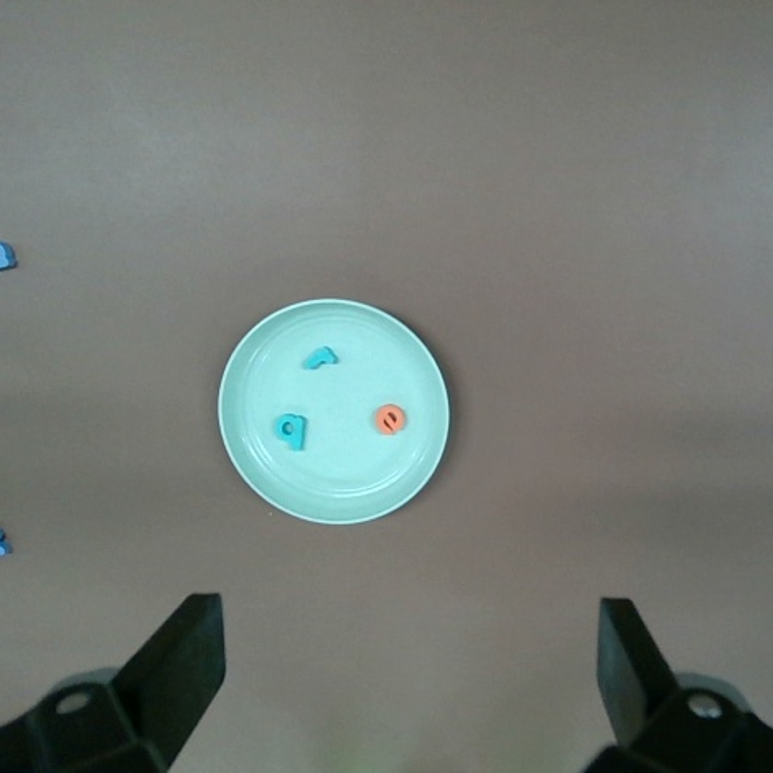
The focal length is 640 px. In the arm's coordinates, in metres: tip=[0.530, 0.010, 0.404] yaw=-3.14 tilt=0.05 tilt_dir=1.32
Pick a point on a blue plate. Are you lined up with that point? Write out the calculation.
Blue plate: pixel (353, 468)
Spot straight below the gripper: (447, 372)
Error right in the image ≈ -0.087 m
Error up in the image ≈ -0.088 m
Image right, in the arm's axes = (cos(yaw), sin(yaw)) = (cos(-3.14), sin(-3.14)) = (-1.000, -0.002)
Image up, in the arm's axes = (-sin(yaw), cos(yaw)) = (0.002, -1.000)
Move = error right × image right + error up × image up = -0.087 × (-1.000, -0.002) + (-0.088) × (0.002, -1.000) = (0.087, 0.088) m
Goal = tip + move = (0.530, 0.010) + (0.087, 0.088) = (0.617, 0.098) m
Distance to move = √(0.087² + 0.088²) = 0.124 m
Lined up (within 0.02 m)? 0.124 ≥ 0.02, so no
